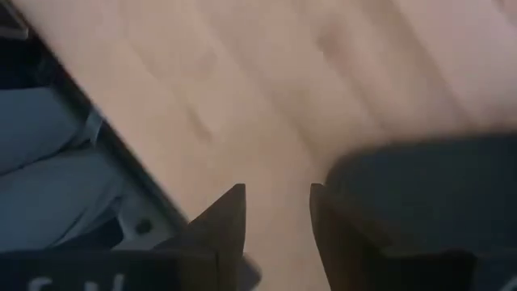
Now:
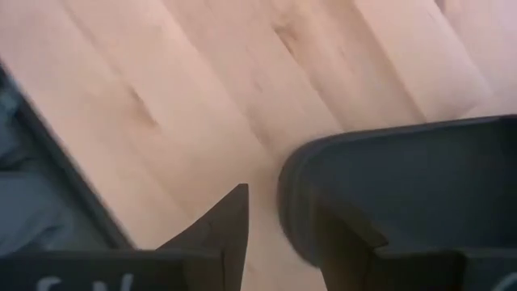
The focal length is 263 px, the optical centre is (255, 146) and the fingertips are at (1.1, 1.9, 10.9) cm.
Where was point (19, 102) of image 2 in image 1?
[101, 124]
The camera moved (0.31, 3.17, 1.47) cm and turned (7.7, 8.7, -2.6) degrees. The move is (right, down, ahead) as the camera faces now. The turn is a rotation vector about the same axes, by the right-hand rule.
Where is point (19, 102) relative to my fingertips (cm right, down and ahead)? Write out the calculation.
Same point in image 1: (101, 124)
Lens distortion: small
With the camera's turn undone = (101, 124) rotated by (-7.7, -8.7, 2.6) degrees = (43, 150)
Disparity in y = 150 - 102 = 48 px
Pixels from centre = 150 - 146 = 4 px
Depth = (focal length · move down - pixels from centre · move ahead) / disparity = (263 · 3.17 - 4 · 1.47) / 48 = (833.71 - 5.88) / 48 = 827.83 / 48 = 17.2 cm
Right of the camera ≈ -15.7 cm
Down from the camera ≈ -3.0 cm
Offset = (right, down, depth) - fingertips = (-15.7, -3.0, 17.2) - (1.1, 1.9, 10.9) = (-16.8, -4.9, 6.3) cm
Between the fingers? no
